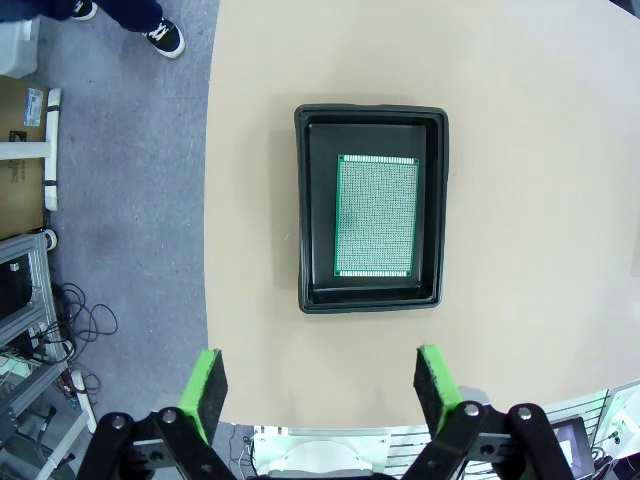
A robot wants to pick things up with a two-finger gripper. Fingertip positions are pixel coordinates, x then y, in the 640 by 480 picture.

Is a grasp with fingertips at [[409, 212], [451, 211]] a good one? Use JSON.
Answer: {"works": true}

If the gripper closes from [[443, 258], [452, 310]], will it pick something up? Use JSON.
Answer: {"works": false, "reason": "finger_hits_object"}

